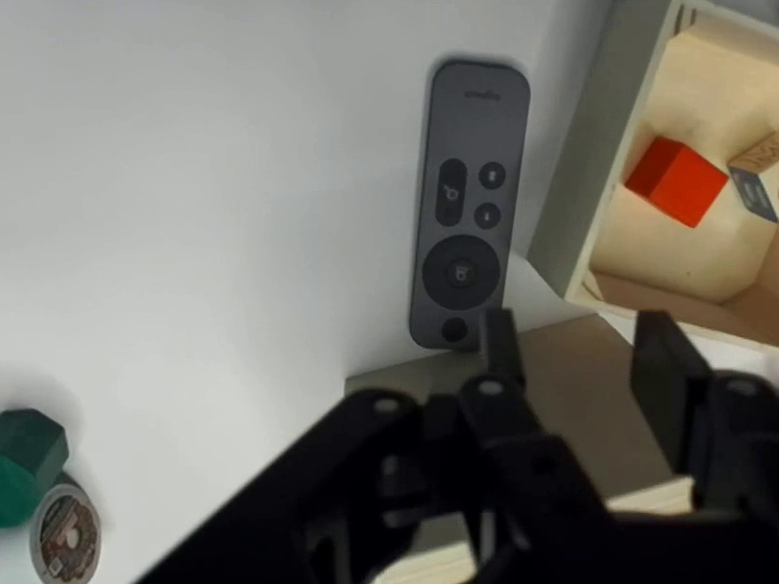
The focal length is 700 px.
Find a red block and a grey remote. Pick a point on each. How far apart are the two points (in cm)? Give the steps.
Red block: pixel (678, 182), depth ≈ 32.7 cm
Grey remote: pixel (472, 130), depth ≈ 33.1 cm
Difference in the image plane ≈ 9.9 cm
Depth difference = 33.1 - 32.7 = 0.4 cm
Straight-line distance = √(difference in the image plane² + depth difference²) = √(9.9² + 0.4²) = 9.9 cm
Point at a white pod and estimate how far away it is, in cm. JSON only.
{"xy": [26, 544], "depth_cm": 31.0}
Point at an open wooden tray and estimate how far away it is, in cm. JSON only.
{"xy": [574, 207], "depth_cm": 31.6}
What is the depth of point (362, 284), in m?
0.349
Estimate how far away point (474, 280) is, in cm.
35.2
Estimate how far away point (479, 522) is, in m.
0.112
